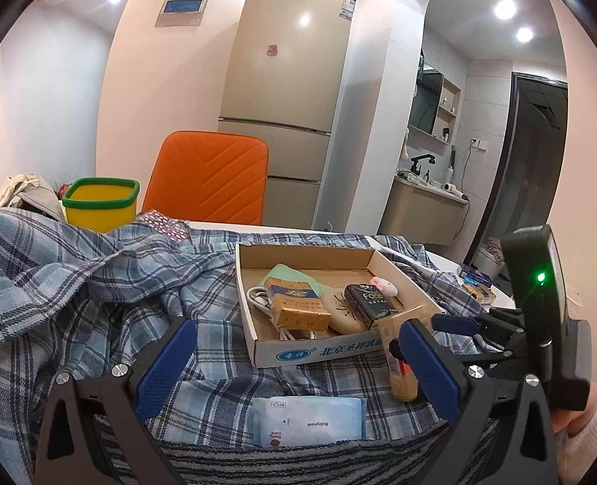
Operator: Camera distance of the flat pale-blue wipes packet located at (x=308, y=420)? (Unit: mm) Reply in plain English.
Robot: It's roughly 136 millimeters from the lens.
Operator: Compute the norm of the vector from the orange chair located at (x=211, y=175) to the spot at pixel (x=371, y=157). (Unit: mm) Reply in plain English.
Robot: My estimate is 943 millimeters.
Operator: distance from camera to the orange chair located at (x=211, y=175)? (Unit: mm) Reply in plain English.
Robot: 624 millimeters from the camera.
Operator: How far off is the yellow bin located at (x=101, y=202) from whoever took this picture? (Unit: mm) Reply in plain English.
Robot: 265 millimeters from the camera.
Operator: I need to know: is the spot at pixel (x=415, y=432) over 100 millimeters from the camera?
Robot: yes
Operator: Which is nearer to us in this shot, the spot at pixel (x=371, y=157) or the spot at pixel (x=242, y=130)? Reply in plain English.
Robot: The spot at pixel (x=242, y=130) is the nearer one.
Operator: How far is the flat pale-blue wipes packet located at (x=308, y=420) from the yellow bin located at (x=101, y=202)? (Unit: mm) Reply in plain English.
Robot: It comes to 375 millimeters.
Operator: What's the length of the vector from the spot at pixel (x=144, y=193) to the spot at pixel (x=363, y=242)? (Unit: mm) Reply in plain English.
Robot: roughly 1531 millimeters
